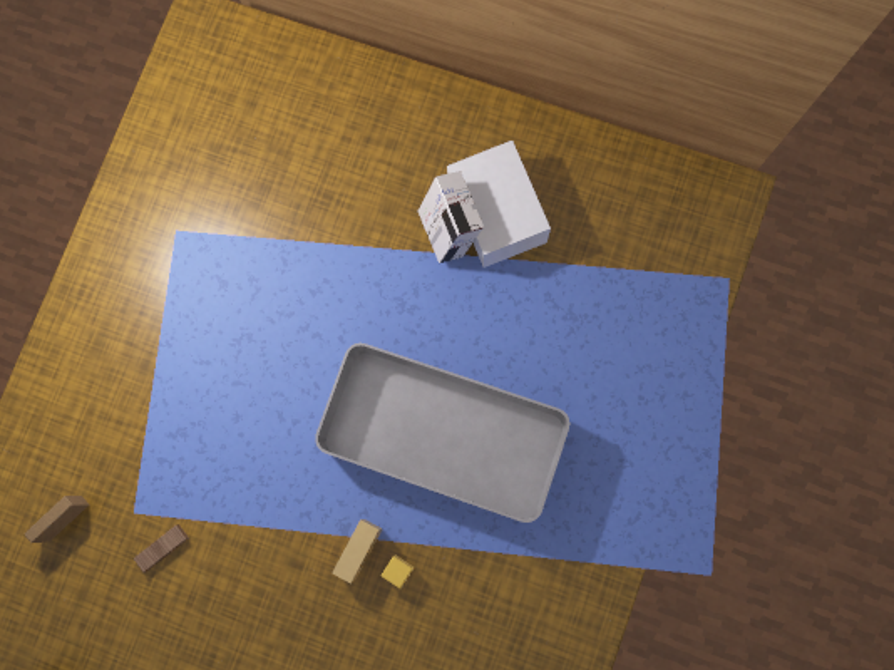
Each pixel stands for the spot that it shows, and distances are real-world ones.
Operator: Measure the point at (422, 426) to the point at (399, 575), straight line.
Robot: 16.8 cm.
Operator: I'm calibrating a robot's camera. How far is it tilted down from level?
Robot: 78 deg.
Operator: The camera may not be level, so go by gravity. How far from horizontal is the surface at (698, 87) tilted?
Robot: 90 deg.
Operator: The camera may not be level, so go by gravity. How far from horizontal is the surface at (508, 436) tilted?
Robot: 0 deg.
